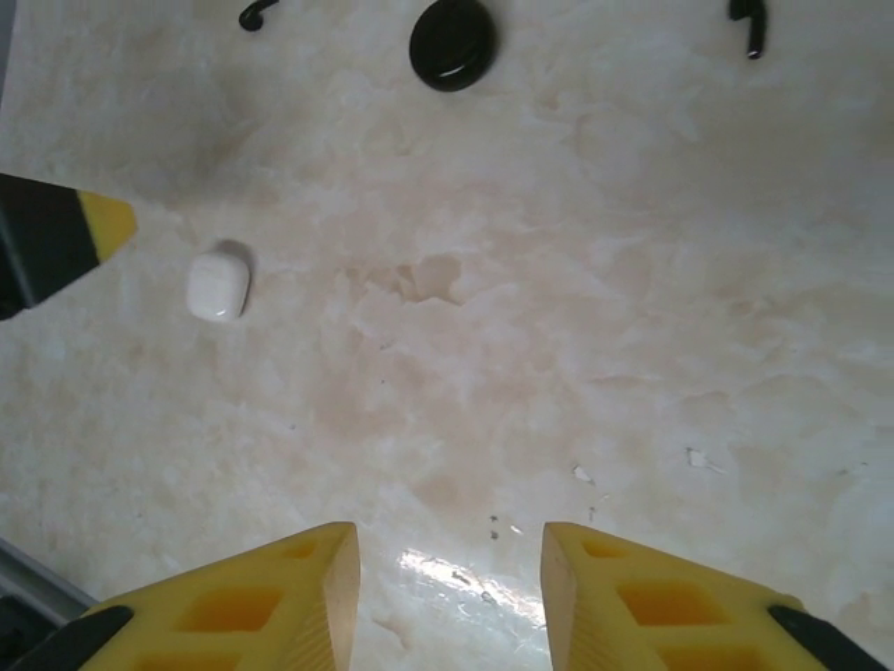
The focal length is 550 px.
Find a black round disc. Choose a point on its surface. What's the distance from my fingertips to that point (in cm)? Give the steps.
Where the fingertips would meet: at (451, 549), depth ≈ 9.3 cm
Black round disc: at (454, 34), depth ≈ 28.6 cm
Ahead = object depth − fingertip depth = 28.6 − 9.3 = 19.3 cm
Right of the fingertips ≈ 0.3 cm
Down from the fingertips ≈ -19.6 cm
Straight-line distance = √(ahead² + right² + down²) = √(19.3² + 0.3² + (-19.6)²) = 27.5 cm
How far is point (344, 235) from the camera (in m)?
0.332
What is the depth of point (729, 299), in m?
0.235
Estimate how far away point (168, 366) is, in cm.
39.7
